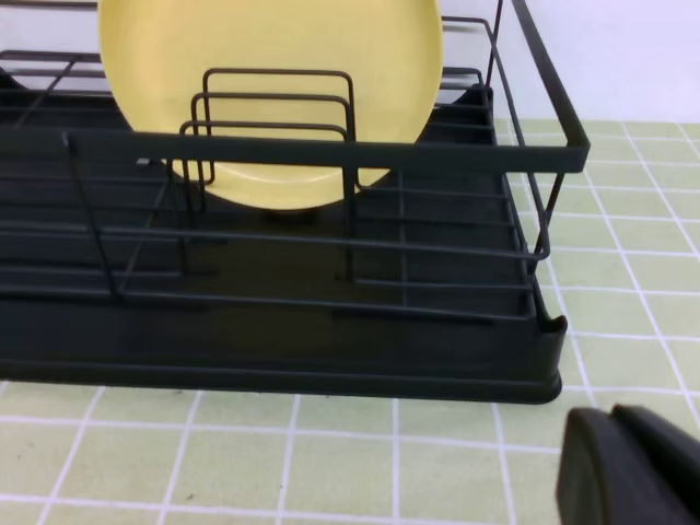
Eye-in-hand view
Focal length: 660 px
Need the farther of the spot at pixel (532, 89) and the spot at pixel (181, 147) from the camera. Answer: My answer is the spot at pixel (532, 89).
Tell me the distance from the camera to the spot at pixel (629, 85). Give it in cm. Roughly is fine. Answer: It's 57 centimeters away.
Compute the depth of the spot at pixel (82, 101) in camera coordinates. Give it in cm. Roughly is fine. Answer: About 56 centimeters from the camera.
I want to know how far the spot at pixel (383, 370) is from the camera. Give it in cm. Roughly is fine. Answer: 34 centimeters.
I'm checking: the spot at pixel (579, 102) further than 46 centimeters from the camera? Answer: Yep.
Estimate how far from the lens the spot at pixel (639, 125) is. Give it in cm. Roughly is fine. Answer: I'd say 59 centimeters.
